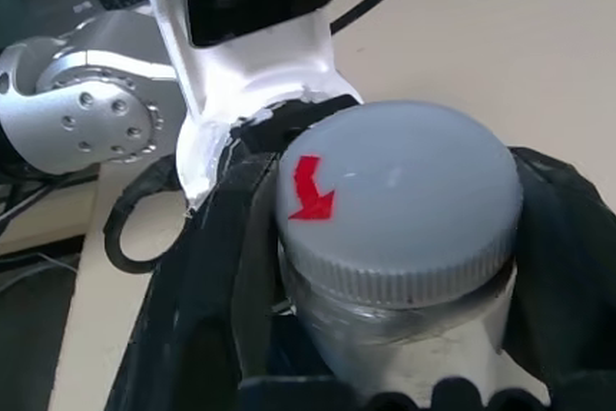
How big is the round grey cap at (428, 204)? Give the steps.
Physical size ~ 4.7 cm
Opposite edges: (277, 204), (520, 204)
Size in pixels = 520 - 277 = 243 px
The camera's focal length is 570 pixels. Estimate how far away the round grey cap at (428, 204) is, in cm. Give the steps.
Depth = focal length * physical size / size in pixels = 570 * 4.7 / 243 = 11.0 cm
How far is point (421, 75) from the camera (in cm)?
49.6
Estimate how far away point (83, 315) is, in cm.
31.3
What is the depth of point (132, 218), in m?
0.382
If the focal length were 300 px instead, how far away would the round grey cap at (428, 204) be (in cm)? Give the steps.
Depth = focal length * physical size / size in pixels = 300 * 4.7 / 243 = 5.8 cm
